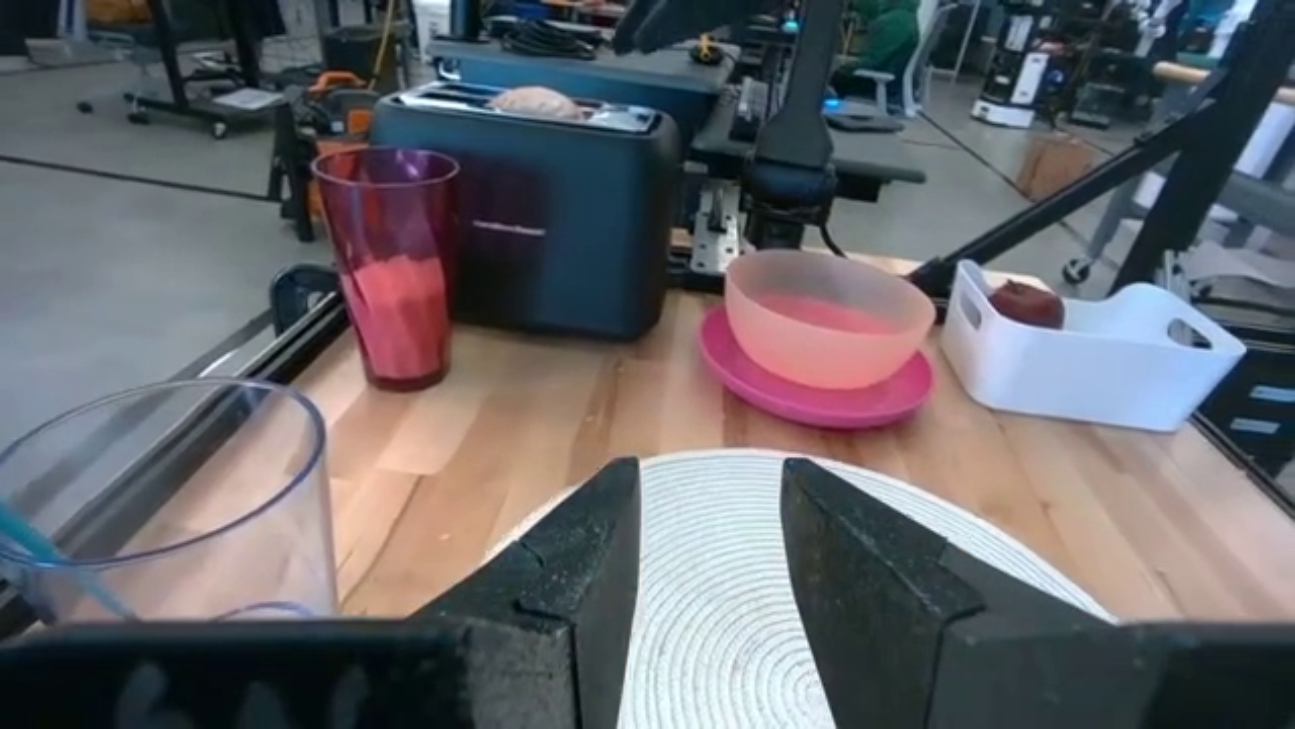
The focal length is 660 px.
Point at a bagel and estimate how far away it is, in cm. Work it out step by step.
Pixel: (539, 100)
Opposite edges: (497, 96), (578, 106)
Size in pixels = √((578 - 497)² + (106 - 96)²) = 82 px
Actual size ≈ 6.2 cm
Depth = focal length · actual size / size in pixels = 660 · 6.2 / 82 = 49.9 cm
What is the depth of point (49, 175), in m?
2.904
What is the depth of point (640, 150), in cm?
48.1
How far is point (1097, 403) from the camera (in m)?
0.529
